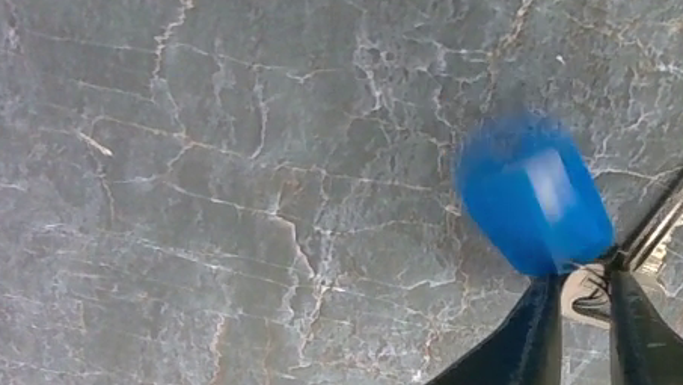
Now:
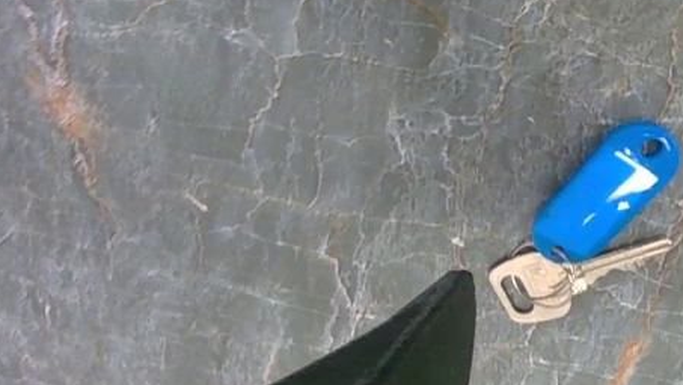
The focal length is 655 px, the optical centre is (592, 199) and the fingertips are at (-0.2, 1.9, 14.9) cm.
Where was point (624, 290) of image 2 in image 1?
[664, 276]
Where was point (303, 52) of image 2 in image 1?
out of view
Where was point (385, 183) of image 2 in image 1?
[353, 133]
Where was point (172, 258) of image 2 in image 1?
[74, 212]
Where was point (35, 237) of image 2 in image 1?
out of view
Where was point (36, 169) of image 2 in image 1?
out of view
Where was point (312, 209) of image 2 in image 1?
[256, 160]
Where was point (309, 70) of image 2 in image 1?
out of view
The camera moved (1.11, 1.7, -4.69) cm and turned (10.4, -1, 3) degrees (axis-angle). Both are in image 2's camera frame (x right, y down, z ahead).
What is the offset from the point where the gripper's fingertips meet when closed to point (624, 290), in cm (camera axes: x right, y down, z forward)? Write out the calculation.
Match in image 1: (664, 276)
Lens distortion: small
Without the rotation = (664, 276) rotated by (-10.4, 1, -3) degrees = (686, 396)
Shift in y = 396 - 290 = 106 px
Pixels from centre = 396 - 199 = 197 px
Depth = (focal length * move down - pixels from centre * move ahead) / shift = (655 * 1.7 - 197 * (-4.69)) / 106 = (1113.5 - (-923.93)) / 106 = 2037.43 / 106 = 19.2 cm
Right of the camera = (x - centre x) * depth / focal length = (624 - 592) * 19.2 / 655 = 0.9 cm
Down from the camera = (y - centre y) * depth / focal length = (290 - 199) * 19.2 / 655 = 2.7 cm
From the fingertips = (right, down, depth) - fingertips = (0.9, 2.7, 19.2) - (-0.2, 1.9, 14.9) = (1.1, 0.8, 4.3) cm
If I closed now, would that point be between the fingertips? no
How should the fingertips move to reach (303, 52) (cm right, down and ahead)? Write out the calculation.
Match in image 1: out of view, so can't triangulate
Estimated depth: about 15.8 cm
Right of the camera = (x - centre x) * depth / focal length = (303 - 592) * 15.8 / 655 = -7.0 cm
Down from the camera = (y - centre y) * depth / focal length = (52 - 199) * 15.8 / 655 = -3.5 cm
From the fingertips = (right, down, depth) - fingertips = (-7.0, -3.5, 15.8) - (-0.2, 1.9, 14.9) = (-6.8, -5.4, 0.9) cm
If I closed now, would that point be between the fingertips? no
